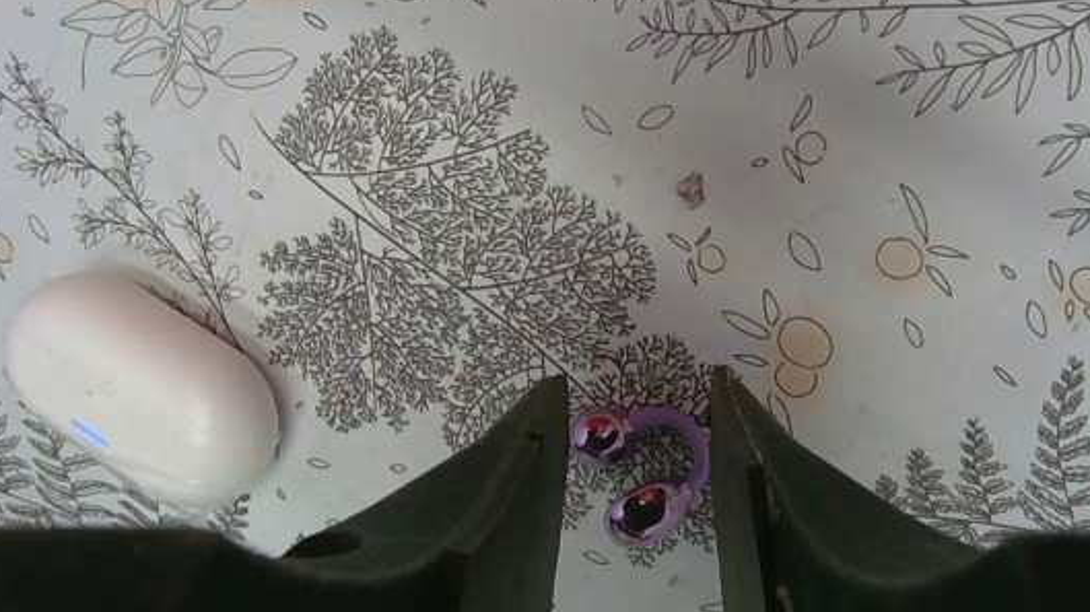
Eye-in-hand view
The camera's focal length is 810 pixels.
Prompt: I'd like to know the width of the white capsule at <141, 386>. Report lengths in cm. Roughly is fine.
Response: 4 cm, roughly.

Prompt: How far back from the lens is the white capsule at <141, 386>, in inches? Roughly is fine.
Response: Somewhere near 7 in.

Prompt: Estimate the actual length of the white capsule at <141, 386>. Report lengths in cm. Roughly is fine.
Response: I'd say 7 cm.

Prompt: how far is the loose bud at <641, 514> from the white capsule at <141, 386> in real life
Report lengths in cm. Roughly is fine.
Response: They're about 11 cm apart.

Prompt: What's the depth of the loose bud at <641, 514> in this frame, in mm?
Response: About 168 mm from the camera.

